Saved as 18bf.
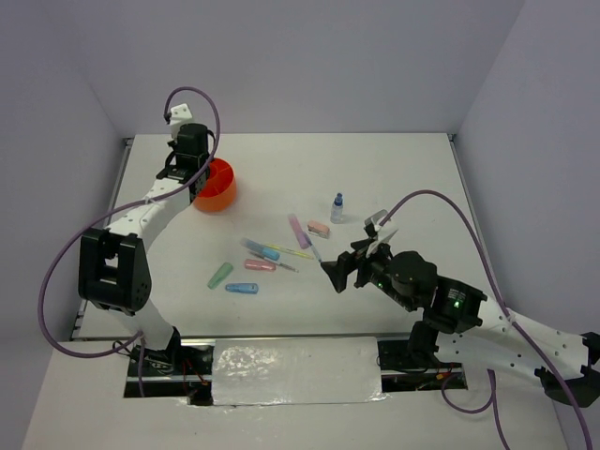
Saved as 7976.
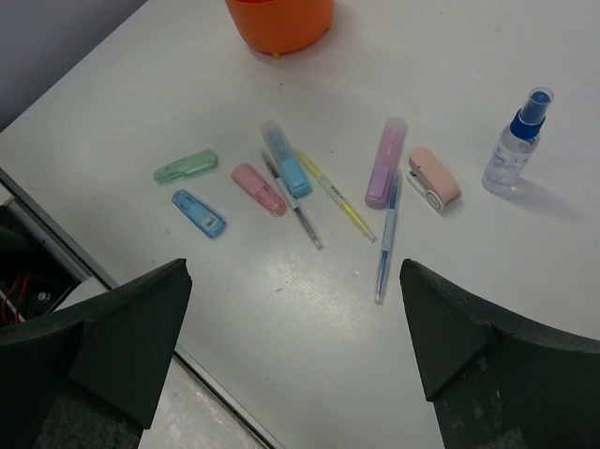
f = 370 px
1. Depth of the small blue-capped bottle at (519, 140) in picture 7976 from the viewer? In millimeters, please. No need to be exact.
313 millimeters
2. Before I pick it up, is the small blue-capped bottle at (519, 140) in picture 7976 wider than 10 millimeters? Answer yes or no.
yes
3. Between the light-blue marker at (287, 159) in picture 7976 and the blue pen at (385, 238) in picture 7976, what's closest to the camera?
the blue pen
